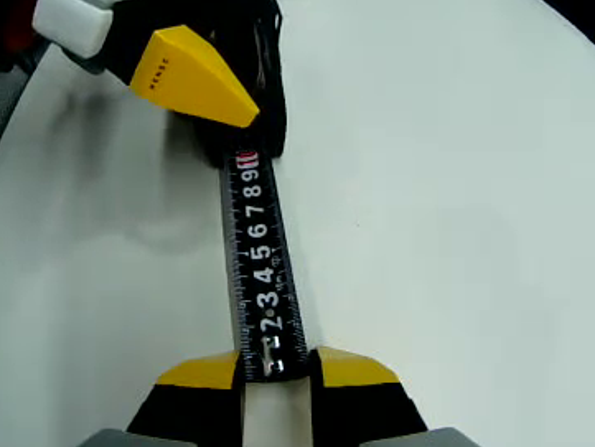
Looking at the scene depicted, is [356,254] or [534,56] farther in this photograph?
[534,56]

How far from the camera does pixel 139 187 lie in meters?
0.17

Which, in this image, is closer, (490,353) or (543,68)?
(490,353)

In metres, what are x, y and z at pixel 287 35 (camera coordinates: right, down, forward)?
(-0.005, -0.139, 0.234)

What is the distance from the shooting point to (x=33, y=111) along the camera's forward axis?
20.9 cm

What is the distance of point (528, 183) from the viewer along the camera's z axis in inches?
6.56

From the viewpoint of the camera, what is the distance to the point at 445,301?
0.459ft

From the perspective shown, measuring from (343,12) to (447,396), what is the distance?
0.28 m

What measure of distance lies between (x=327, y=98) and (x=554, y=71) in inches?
8.38

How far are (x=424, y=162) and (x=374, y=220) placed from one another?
0.151 ft

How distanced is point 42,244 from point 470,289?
0.22 m

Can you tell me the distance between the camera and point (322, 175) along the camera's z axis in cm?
17.1

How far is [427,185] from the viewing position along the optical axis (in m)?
0.17

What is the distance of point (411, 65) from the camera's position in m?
0.21

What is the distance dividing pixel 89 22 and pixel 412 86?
186 mm

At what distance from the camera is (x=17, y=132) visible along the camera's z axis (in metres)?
0.20

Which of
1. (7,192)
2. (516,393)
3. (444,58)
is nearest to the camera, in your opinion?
(516,393)

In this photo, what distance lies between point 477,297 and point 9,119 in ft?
1.19

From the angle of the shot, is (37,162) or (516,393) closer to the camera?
(516,393)

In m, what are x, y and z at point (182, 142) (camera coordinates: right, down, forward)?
(-0.064, -0.045, 0.184)

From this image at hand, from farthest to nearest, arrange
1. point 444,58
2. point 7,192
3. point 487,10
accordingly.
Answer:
point 487,10 → point 444,58 → point 7,192

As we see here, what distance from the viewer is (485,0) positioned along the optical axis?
275mm

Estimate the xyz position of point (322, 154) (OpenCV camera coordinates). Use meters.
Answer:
(0.013, -0.036, 0.178)
